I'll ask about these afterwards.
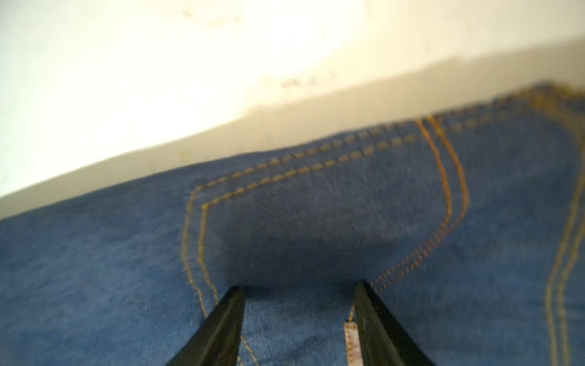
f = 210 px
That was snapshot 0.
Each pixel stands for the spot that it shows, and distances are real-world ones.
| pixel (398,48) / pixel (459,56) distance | 3.0 cm |
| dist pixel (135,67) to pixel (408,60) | 13.5 cm |
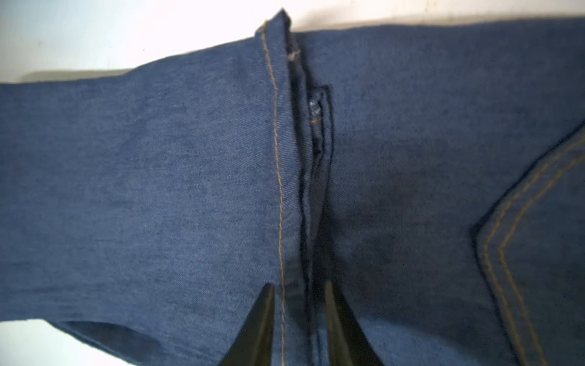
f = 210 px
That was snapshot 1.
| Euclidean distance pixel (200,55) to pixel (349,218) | 13.3 cm |
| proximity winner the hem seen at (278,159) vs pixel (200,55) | the hem seen at (278,159) |
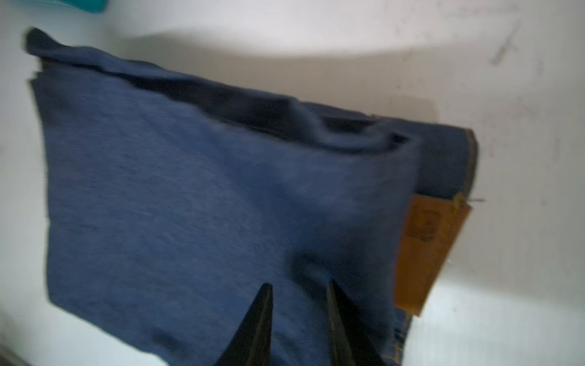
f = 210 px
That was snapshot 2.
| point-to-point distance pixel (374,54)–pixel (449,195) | 8.7 cm |
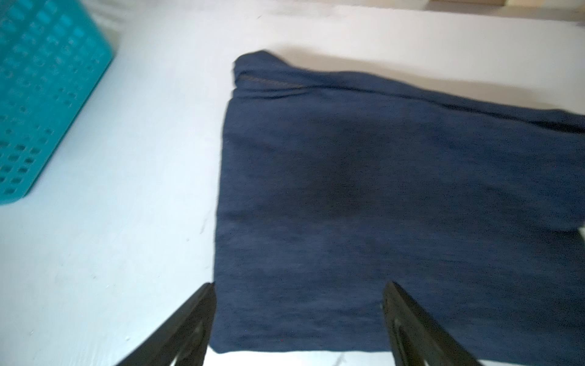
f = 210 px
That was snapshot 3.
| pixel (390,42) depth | 24.5 cm |
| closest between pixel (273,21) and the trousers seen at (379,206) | the trousers seen at (379,206) |
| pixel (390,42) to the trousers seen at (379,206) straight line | 18.8 cm |
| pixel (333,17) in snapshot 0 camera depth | 9.9 cm |
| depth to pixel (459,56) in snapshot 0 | 10.0 cm |
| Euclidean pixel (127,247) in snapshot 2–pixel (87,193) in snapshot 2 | 5.3 cm |
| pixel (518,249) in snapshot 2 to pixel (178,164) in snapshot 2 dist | 19.6 cm |
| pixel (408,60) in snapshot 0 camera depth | 10.1 cm |
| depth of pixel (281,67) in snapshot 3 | 21.2 cm |
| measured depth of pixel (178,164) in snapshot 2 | 13.0 cm |
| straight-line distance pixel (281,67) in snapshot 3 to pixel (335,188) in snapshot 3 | 12.9 cm |
